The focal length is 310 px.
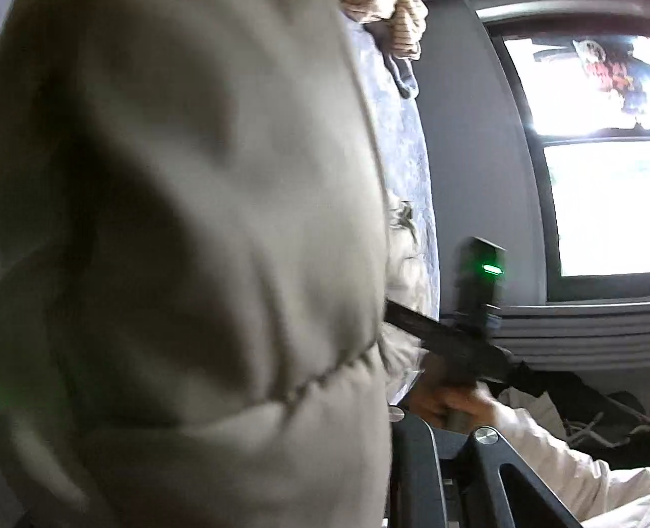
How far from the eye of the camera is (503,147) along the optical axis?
110.5 cm

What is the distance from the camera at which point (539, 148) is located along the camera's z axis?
1034mm

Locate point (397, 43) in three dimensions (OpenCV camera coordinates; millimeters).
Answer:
(192, -547, 624)

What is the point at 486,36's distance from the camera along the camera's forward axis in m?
1.037

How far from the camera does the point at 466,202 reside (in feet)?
3.982

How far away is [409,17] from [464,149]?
28.48 inches

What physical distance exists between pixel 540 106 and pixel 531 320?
902 mm

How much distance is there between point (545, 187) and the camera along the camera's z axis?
3.448 ft

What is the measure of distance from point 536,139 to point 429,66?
23.05 inches

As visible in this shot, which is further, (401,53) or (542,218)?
(542,218)

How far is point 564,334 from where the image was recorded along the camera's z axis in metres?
0.936

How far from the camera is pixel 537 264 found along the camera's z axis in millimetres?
1092

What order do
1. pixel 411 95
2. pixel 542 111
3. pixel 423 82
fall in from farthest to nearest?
pixel 423 82 > pixel 542 111 > pixel 411 95

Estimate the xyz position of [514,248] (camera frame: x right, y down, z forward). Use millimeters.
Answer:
(793, -68, 1133)

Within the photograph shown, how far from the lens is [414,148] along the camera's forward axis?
753 mm

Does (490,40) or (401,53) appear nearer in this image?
(401,53)

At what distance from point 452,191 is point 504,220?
257 millimetres

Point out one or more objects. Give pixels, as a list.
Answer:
- bright window [619,202]
- jacket [175,233]
